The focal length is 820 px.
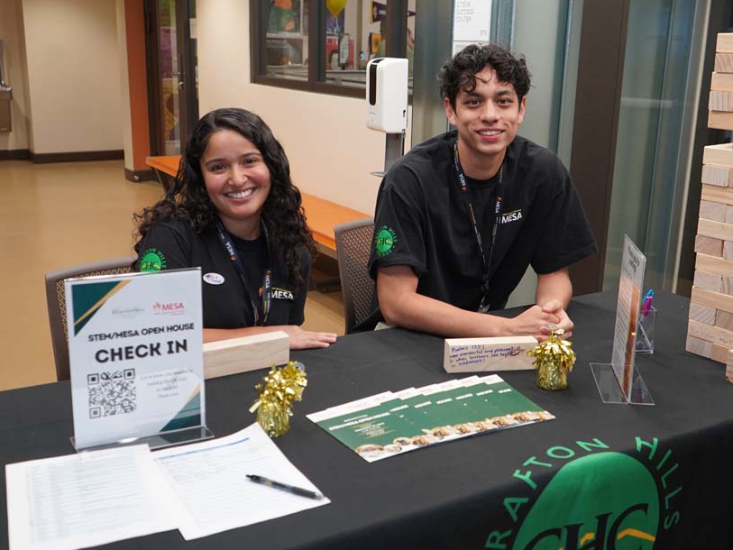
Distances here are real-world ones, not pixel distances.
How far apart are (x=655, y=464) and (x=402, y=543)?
0.55 m

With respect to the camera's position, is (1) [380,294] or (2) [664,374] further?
(1) [380,294]

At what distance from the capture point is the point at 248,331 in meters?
1.96

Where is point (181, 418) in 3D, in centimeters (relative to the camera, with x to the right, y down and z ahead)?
(-33, 26, 146)

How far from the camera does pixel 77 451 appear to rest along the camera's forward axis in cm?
139

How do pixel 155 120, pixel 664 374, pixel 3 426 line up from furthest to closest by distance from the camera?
pixel 155 120 → pixel 664 374 → pixel 3 426

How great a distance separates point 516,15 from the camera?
3623 mm

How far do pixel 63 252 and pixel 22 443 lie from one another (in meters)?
5.09

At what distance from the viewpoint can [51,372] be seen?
12.9 feet

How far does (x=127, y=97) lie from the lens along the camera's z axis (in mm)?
9500

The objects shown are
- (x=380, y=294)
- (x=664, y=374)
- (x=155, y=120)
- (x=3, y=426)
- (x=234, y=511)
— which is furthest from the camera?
(x=155, y=120)

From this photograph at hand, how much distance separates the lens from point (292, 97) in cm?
635

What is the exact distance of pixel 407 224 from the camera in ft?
7.31

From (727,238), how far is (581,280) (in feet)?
5.39

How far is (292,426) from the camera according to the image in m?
1.52

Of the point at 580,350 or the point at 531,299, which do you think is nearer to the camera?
the point at 580,350

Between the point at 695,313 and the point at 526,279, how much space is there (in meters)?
1.88

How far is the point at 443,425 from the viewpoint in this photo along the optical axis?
153 cm

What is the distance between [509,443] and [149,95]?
8.82m

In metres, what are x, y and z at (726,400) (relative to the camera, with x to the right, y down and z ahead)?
(0.75, 0.26, 1.69)

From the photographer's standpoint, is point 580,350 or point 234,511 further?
point 580,350

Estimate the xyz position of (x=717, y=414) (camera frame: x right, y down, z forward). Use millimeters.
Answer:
(703, 279, 1624)

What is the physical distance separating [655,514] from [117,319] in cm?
103
